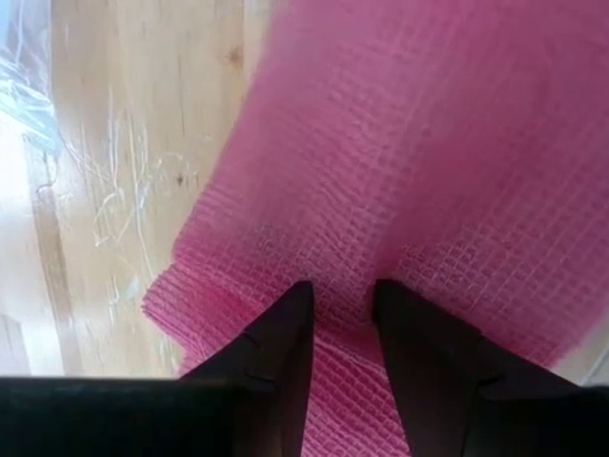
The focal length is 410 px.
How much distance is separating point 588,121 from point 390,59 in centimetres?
4.1

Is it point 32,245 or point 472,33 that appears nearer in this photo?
point 472,33

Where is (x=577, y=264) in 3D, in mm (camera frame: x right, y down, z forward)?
(58, 8, 87)

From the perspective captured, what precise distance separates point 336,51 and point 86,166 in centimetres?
10.3

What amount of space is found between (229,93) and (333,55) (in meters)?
0.034

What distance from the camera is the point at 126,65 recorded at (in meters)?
0.127

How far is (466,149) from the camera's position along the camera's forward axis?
90 mm

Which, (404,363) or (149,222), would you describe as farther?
(149,222)

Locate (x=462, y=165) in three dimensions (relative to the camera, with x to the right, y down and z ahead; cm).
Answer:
(3.5, -1.4, 9.1)

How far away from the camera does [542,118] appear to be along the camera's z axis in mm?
83

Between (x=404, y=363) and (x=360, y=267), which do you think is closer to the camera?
(x=404, y=363)

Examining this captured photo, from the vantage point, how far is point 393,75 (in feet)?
0.300

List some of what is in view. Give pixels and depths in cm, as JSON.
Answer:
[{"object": "flat strip", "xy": [347, 254], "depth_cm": 10.4}]

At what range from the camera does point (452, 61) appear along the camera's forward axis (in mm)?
87

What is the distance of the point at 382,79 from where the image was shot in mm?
93

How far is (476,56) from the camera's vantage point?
0.279 feet

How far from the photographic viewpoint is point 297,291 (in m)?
0.098

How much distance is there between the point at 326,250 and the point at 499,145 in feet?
0.153
